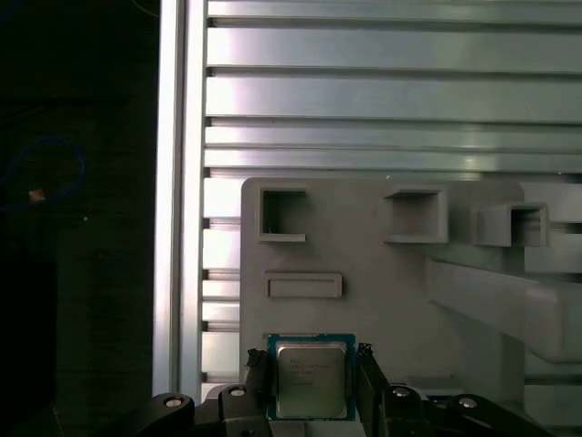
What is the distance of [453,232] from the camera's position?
278 mm

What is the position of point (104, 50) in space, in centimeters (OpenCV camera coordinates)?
(-60.2, -54.2, 116.4)

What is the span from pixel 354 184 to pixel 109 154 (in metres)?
1.092

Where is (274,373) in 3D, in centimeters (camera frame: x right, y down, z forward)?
(-0.7, 6.5, 15.0)

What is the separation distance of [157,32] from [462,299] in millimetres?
1259

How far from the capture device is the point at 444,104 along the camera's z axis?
0.288 metres

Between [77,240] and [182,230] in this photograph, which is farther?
[77,240]

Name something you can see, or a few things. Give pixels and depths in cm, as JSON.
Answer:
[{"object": "cpu", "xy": [310, 376], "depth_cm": 14.9}]

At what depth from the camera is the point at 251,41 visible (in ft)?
0.951

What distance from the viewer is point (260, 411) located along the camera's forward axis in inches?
3.86

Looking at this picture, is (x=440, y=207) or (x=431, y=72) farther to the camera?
(x=431, y=72)

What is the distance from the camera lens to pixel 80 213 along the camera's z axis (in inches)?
45.08

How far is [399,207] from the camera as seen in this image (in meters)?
0.277

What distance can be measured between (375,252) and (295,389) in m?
0.149

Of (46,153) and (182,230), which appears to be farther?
(46,153)

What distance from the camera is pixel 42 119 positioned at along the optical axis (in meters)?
1.158

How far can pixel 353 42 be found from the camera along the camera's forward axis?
290 millimetres

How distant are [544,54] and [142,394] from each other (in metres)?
1.273
